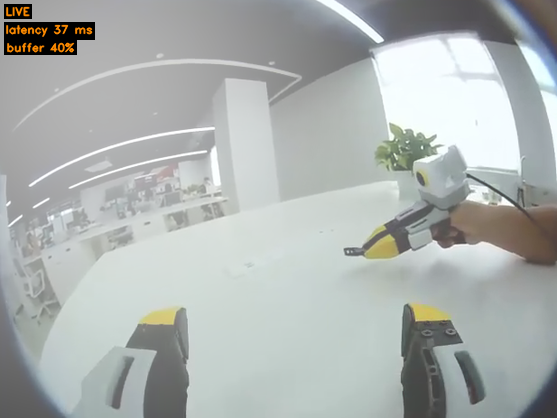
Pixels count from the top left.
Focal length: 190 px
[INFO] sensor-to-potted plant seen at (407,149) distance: 2.3 ft
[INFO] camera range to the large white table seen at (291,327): 0.6 ft
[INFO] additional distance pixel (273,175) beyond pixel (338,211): 7.3 ft
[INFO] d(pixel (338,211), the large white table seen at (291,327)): 1.8 ft
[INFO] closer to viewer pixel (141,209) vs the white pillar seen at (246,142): the white pillar seen at (246,142)
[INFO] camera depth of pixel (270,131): 9.0 ft
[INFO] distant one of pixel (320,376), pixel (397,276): pixel (397,276)
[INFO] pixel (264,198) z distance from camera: 9.3 ft
